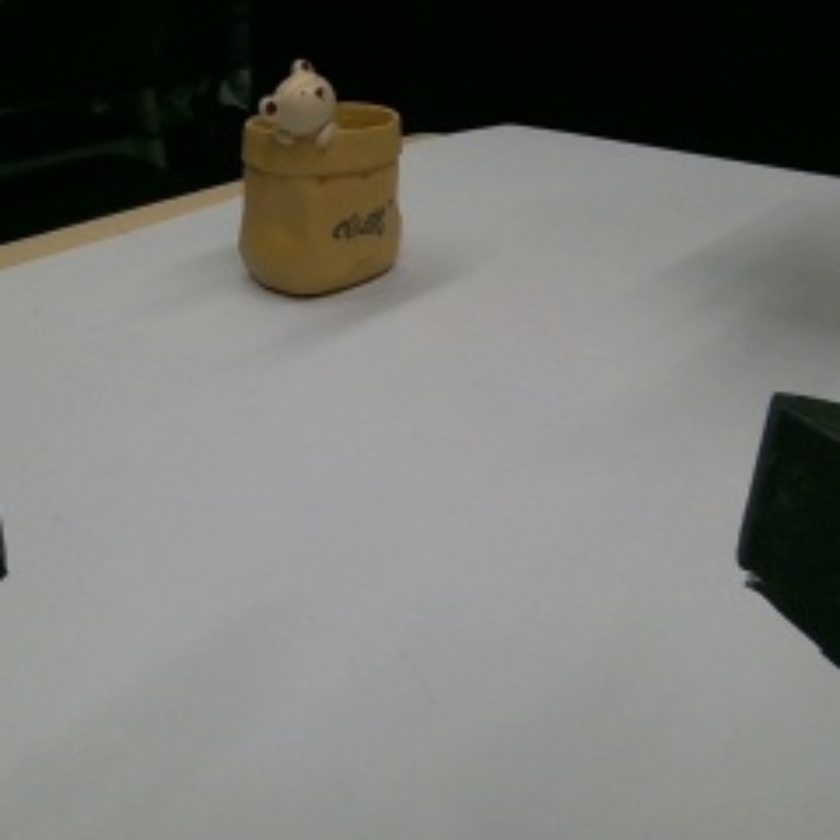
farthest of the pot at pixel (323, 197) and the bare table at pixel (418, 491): the pot
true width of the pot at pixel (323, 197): 7.5 centimetres
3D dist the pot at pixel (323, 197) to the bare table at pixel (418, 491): 16.8 centimetres
